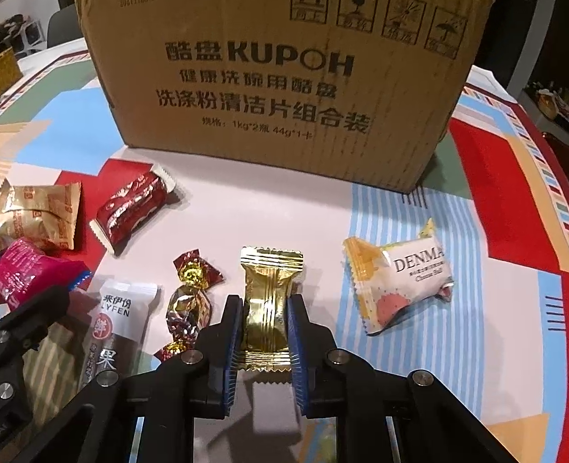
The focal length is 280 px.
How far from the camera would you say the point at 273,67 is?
12.8cm

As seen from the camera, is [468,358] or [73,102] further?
[73,102]

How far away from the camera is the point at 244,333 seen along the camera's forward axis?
108 millimetres

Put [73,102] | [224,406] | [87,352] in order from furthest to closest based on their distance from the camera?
[73,102] > [87,352] > [224,406]

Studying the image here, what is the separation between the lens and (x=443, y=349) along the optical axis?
13.0 cm

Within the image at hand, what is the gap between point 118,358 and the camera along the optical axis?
10.8 cm

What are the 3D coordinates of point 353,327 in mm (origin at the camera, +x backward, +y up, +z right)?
(-138, -49, 36)

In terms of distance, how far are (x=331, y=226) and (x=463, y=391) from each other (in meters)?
0.129

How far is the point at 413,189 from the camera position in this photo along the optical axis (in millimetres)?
194

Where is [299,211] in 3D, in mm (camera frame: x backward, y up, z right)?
(-176, 13, 9)

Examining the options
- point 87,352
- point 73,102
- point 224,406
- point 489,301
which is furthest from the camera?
point 73,102

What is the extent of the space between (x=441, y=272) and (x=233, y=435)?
0.423ft

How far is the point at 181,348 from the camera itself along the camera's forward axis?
0.114m

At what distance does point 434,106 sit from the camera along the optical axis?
0.407 feet

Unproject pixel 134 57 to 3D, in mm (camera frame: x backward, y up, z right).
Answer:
(-129, 106, -89)

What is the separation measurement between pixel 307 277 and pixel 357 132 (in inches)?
3.44

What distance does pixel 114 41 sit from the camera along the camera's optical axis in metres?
0.118

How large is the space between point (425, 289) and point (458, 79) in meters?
0.107

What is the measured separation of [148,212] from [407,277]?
0.504 ft

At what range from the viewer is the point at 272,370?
0.105 m

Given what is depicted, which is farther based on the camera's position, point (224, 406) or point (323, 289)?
point (323, 289)

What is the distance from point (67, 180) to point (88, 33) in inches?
4.92
